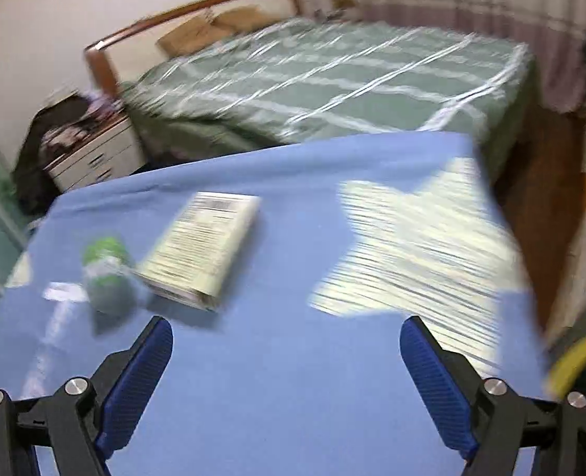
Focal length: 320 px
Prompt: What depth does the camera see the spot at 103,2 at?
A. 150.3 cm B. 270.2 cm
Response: A. 150.3 cm

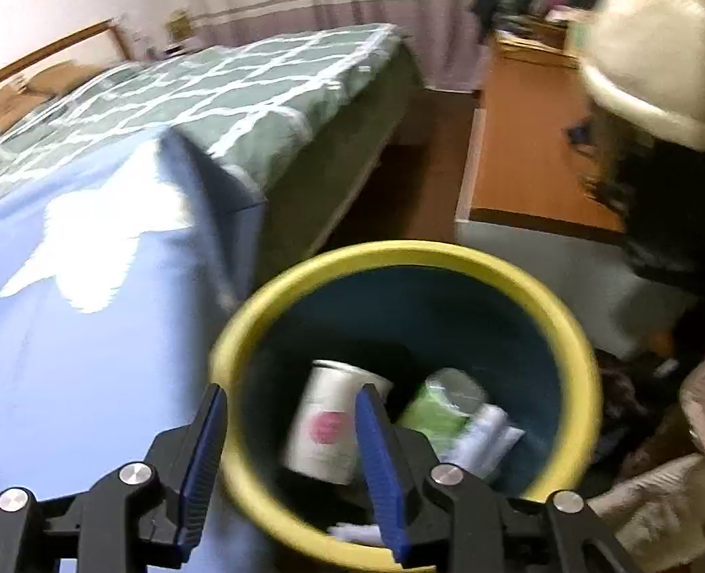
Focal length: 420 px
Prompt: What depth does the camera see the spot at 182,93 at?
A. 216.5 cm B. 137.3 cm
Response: B. 137.3 cm

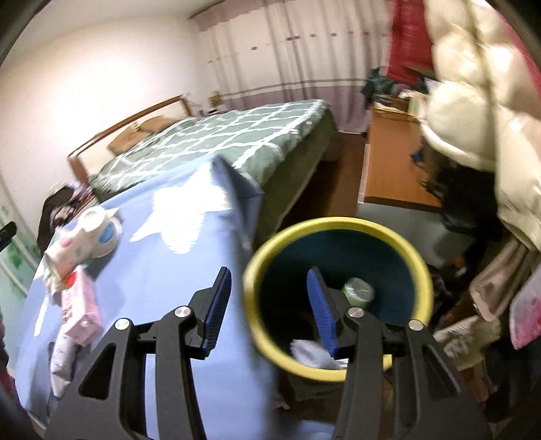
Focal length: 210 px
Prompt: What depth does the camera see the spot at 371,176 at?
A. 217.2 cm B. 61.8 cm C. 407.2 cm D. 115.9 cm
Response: B. 61.8 cm

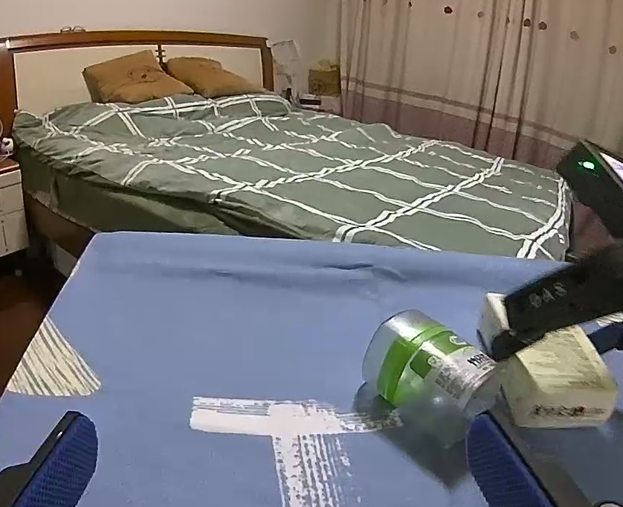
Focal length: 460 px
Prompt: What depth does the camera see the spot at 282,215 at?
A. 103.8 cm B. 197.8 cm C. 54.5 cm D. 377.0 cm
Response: A. 103.8 cm

